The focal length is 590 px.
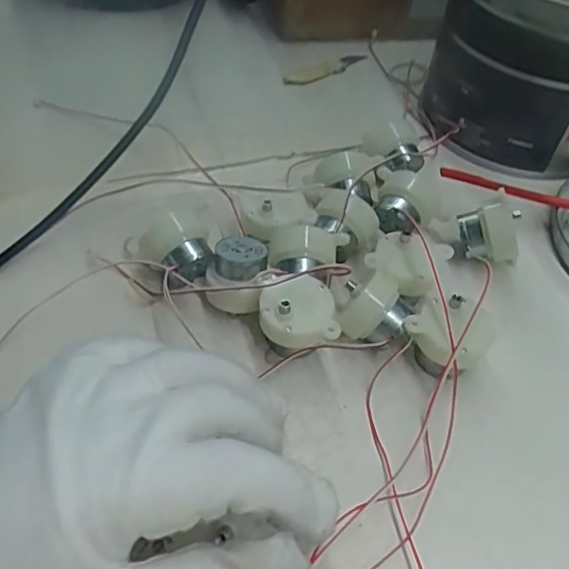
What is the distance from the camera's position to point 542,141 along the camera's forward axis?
34.8cm

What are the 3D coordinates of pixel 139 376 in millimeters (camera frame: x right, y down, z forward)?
(-50, 31, 201)

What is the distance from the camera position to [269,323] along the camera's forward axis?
24.9cm

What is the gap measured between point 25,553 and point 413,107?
0.35 m

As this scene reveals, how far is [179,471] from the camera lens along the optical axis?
0.17m

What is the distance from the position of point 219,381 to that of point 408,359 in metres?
0.10

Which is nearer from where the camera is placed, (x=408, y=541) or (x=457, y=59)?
(x=408, y=541)

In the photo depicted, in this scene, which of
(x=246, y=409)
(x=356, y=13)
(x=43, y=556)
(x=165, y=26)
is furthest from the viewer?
(x=165, y=26)

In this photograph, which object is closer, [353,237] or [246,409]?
[246,409]

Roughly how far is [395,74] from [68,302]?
0.29m

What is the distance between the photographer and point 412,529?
21.4 cm

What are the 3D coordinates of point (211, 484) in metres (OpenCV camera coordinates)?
(-0.021, 0.058, 0.170)

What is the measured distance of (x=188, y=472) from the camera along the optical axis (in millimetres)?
171

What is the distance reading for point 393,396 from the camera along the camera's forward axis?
255 mm

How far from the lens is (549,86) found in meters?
0.33

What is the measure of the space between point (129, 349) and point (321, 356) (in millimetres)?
87

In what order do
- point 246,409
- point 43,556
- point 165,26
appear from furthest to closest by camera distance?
1. point 165,26
2. point 246,409
3. point 43,556

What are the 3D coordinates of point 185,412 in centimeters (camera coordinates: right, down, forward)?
(-3.2, 4.1, 18.9)

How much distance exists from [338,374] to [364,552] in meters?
0.07

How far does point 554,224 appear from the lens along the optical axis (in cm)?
33.3

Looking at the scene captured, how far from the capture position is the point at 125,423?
0.18 m

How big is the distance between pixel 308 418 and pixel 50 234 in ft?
0.52

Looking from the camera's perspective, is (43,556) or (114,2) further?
(114,2)
